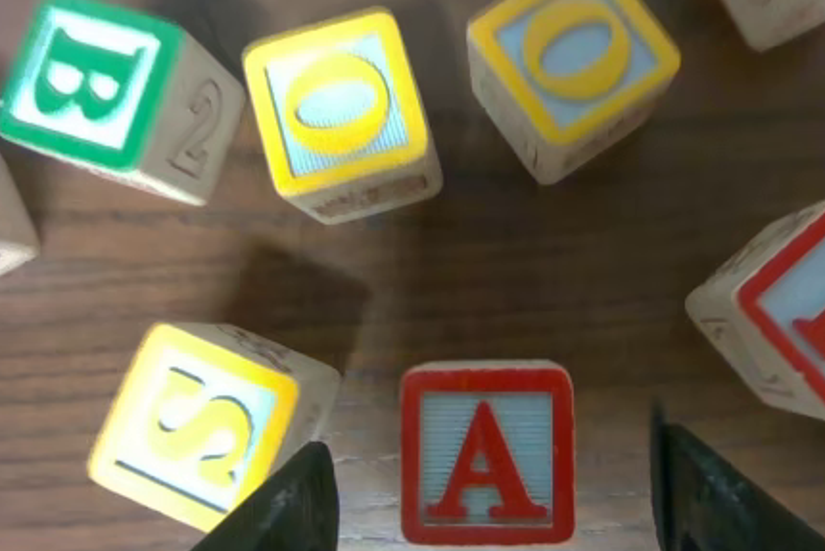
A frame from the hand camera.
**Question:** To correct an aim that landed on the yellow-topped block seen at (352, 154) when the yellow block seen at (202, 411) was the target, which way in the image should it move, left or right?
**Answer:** left

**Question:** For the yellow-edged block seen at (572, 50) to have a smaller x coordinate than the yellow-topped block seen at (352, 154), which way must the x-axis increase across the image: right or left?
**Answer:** left

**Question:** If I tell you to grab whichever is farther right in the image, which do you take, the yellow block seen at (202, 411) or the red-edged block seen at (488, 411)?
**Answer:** the red-edged block

